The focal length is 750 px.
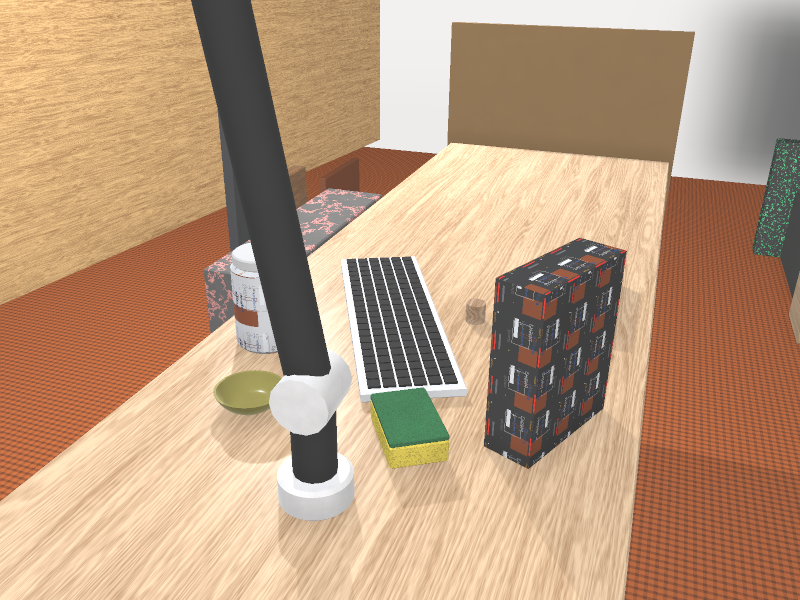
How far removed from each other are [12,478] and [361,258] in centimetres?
147.2

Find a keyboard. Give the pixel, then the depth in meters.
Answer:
(397, 330), 1.041 meters

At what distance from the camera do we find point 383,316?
108.2 cm

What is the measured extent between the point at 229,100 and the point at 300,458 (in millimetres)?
331

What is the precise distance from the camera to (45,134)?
320.8 cm

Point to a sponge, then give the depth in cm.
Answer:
[409,428], 80.0 cm

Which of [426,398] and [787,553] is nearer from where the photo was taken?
[426,398]

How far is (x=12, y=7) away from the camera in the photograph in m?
2.959

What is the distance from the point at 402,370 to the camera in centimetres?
94.2

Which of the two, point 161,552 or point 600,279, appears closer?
point 161,552

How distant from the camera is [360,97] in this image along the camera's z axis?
5582mm

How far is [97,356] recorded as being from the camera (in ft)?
9.136

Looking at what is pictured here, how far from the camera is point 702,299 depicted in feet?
10.822

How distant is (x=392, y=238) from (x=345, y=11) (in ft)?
13.776

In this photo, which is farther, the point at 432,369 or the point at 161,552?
the point at 432,369

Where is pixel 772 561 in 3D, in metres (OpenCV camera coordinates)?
(0.935, 0.657, 1.882)

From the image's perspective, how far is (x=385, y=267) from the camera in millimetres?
1246

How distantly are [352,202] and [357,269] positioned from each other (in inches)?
47.16

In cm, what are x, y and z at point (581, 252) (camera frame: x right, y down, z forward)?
(19.5, -5.1, 80.5)
